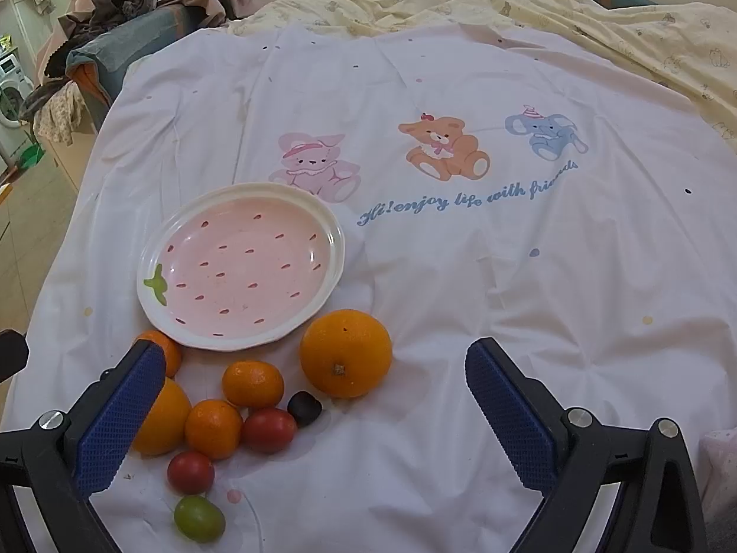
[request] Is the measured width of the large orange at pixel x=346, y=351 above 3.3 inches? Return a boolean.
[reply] false
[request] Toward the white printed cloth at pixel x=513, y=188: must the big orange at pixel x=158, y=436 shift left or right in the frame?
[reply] right
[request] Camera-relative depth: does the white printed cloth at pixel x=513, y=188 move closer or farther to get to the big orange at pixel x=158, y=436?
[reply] closer
